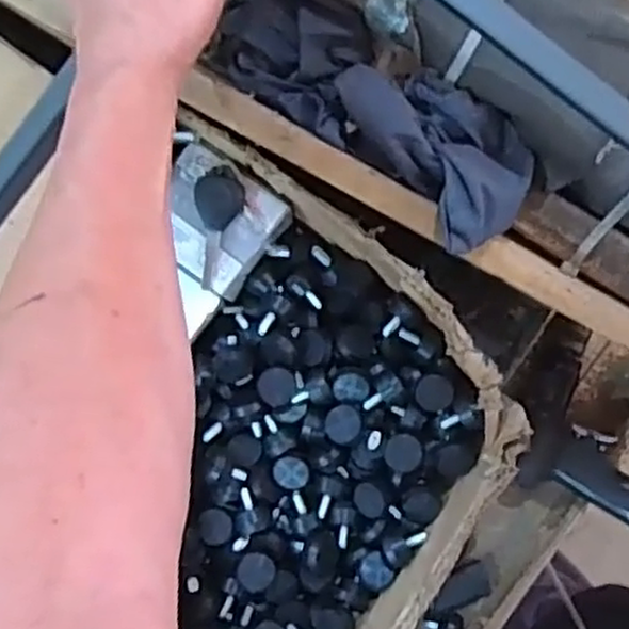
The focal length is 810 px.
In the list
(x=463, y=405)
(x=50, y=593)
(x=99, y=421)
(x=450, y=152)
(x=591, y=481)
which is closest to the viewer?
(x=50, y=593)

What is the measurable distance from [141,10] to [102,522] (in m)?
0.240

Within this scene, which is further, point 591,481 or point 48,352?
point 591,481

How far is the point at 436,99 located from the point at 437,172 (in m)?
0.046

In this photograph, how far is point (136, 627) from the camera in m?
0.288

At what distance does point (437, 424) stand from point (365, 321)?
95 millimetres

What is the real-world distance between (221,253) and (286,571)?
249 millimetres

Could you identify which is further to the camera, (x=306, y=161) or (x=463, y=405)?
(x=463, y=405)

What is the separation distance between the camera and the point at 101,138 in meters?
0.387

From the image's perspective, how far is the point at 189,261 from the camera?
0.576m

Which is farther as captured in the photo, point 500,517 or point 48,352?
point 500,517

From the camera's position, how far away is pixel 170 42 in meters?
0.406

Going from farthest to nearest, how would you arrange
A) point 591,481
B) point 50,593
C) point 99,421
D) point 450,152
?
1. point 591,481
2. point 450,152
3. point 99,421
4. point 50,593

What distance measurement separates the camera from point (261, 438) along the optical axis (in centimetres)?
61.9

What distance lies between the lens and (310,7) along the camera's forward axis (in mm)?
521

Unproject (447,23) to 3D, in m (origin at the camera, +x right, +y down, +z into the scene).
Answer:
(0.083, -0.177, 0.503)

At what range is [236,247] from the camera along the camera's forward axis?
1.900ft

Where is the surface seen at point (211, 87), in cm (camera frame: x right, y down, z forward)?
(-6.2, -13.9, 51.9)

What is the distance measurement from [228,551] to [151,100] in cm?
35.5

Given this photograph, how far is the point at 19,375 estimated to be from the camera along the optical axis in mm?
326

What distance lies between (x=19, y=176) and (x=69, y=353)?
0.176m

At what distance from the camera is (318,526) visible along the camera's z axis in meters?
0.607

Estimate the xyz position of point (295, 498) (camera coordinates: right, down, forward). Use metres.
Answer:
(-0.013, 0.142, 0.616)
